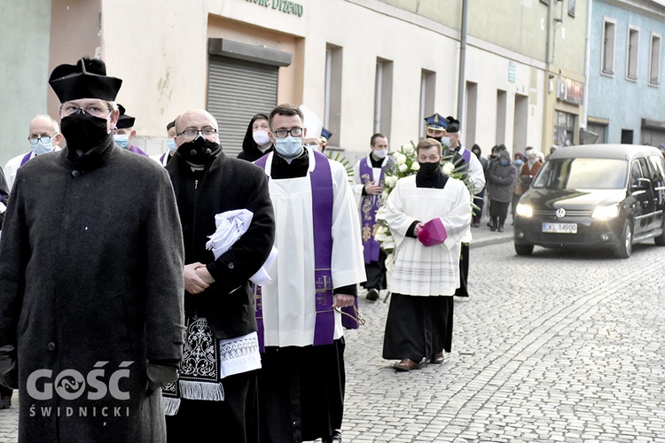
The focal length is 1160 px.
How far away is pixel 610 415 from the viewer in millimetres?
7516

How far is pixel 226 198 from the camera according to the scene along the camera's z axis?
5.45 metres

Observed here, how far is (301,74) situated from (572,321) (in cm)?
960

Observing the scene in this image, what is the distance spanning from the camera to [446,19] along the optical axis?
88.2 feet

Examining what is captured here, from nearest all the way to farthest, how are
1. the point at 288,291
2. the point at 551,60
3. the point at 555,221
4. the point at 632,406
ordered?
1. the point at 288,291
2. the point at 632,406
3. the point at 555,221
4. the point at 551,60

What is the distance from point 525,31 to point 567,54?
14.8ft

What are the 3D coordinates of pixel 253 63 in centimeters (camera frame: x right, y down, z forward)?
(-129, -257, 1891)

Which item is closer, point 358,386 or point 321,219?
point 321,219

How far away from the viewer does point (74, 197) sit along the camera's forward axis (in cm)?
407

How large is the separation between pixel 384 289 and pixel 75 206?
1017 cm

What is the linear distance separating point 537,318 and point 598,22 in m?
30.1

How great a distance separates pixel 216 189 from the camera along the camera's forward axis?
17.9ft

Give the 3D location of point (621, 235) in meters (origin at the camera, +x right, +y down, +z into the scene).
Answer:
(4.72, 0.22, 19.05)

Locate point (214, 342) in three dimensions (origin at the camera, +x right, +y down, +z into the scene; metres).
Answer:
(-0.54, 0.55, 5.32)

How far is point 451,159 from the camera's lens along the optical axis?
1227cm

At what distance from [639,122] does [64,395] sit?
1670 inches

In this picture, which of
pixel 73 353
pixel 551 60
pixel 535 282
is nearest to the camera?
pixel 73 353

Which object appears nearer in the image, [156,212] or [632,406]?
[156,212]

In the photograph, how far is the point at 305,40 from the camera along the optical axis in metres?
20.1

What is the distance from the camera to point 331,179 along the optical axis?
6559 mm

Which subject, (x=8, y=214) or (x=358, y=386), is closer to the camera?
(x=8, y=214)

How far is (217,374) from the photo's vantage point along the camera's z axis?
209 inches

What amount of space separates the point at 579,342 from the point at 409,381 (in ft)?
8.07
